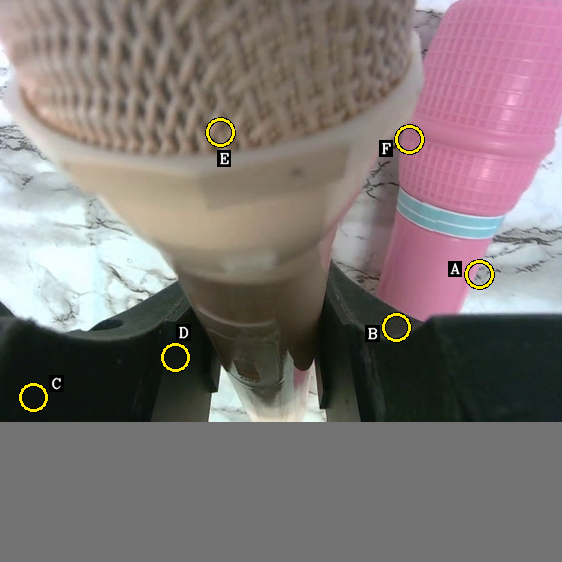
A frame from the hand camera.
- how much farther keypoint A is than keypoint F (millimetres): 44
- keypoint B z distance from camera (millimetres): 68
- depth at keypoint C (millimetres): 36
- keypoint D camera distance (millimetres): 70
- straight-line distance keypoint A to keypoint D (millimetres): 145
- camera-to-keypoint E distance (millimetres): 46
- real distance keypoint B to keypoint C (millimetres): 58
